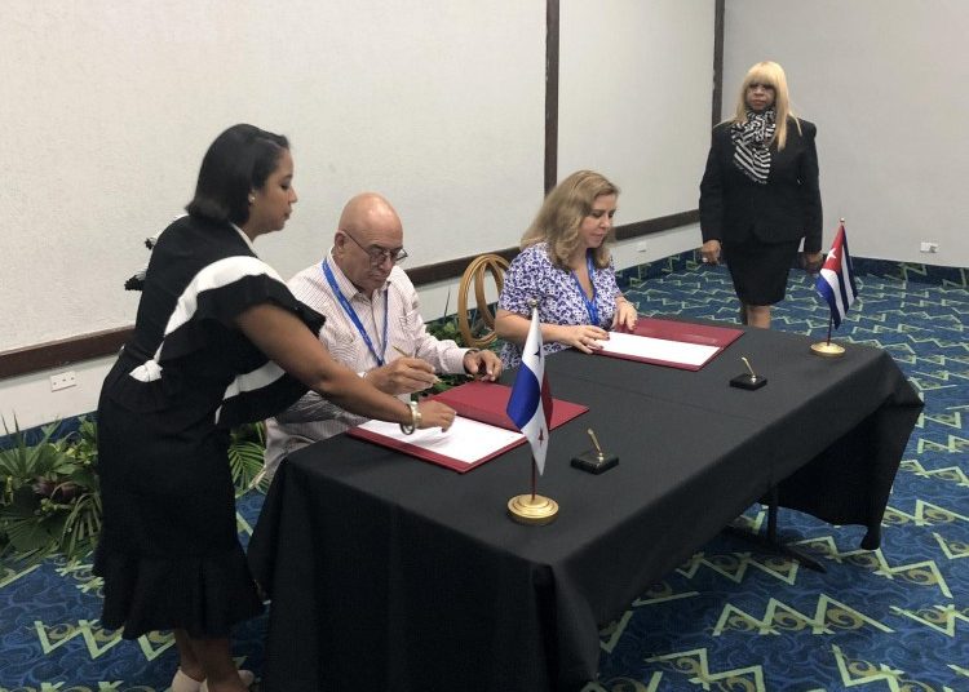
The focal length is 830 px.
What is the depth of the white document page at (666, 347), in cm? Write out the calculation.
Edge pixels: (598, 342), (711, 358)
Actual span ≈ 33.6 cm
Span in the image = sqrt((711 - 598)^2 + (358 - 342)^2) = 114 px
Distance from the camera = focal length * actual span / span in the image = 830 * 33.6 / 114 = 244.6 cm
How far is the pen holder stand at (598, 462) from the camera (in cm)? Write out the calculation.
Edge pixels: (570, 461), (618, 463)
Actual span ≈ 9.3 cm
Span in the image = sqrt((618 - 570)^2 + (463 - 461)^2) = 48 px
Distance from the camera = focal length * actual span / span in the image = 830 * 9.3 / 48 = 160.8 cm
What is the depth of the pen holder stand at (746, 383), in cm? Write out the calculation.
Edge pixels: (730, 379), (766, 384)
Actual span ≈ 9.4 cm
Span in the image = sqrt((766 - 730)^2 + (384 - 379)^2) = 36 px
Distance from the camera = focal length * actual span / span in the image = 830 * 9.4 / 36 = 216.7 cm
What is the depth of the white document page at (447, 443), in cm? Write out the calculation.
Edge pixels: (355, 428), (523, 437)
Actual span ≈ 35.8 cm
Span in the image = sqrt((523 - 355)^2 + (437 - 428)^2) = 168 px
Distance from the camera = focal length * actual span / span in the image = 830 * 35.8 / 168 = 176.9 cm
